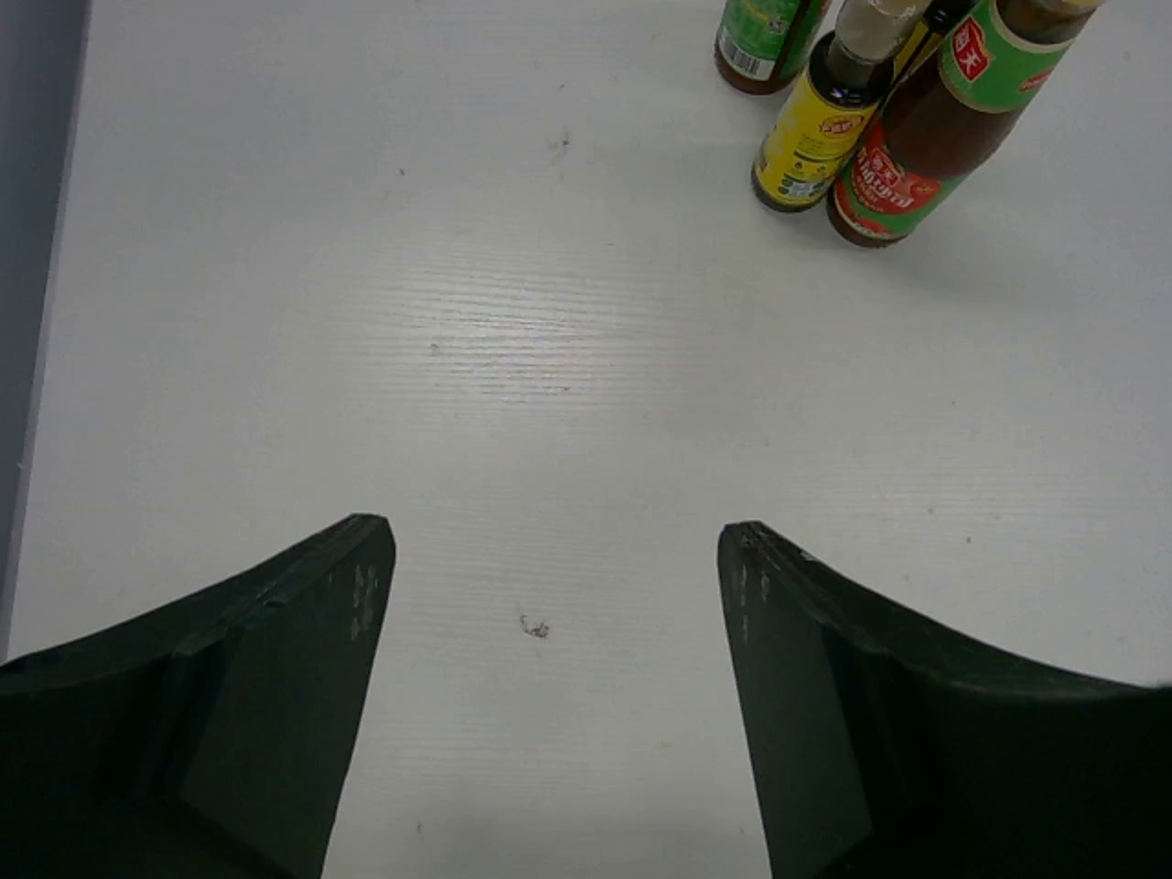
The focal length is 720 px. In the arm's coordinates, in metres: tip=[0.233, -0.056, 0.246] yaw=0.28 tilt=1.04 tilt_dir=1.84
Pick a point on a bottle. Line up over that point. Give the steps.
Bottle: at (945, 119)
Where the gripper would land: (560, 553)
Gap right in the image: about 0.156 m
Gap up in the image: about 0.173 m
Image right, in the arm's axes = (cos(yaw), sin(yaw)) = (cos(0.28), sin(0.28)) = (0.961, 0.276)
Image up, in the arm's axes = (-sin(yaw), cos(yaw)) = (-0.276, 0.961)
Move = gap right * image right + gap up * image up = 0.156 * (0.961, 0.276) + 0.173 * (-0.276, 0.961) = (0.102, 0.209) m
New position = tip + move = (0.233, -0.056) + (0.102, 0.209) = (0.335, 0.153) m
Length of the move = sqrt(0.102^2 + 0.209^2) = 0.233 m
Lined up before the move (within 0.02 m)? 0.233 >= 0.02, so no
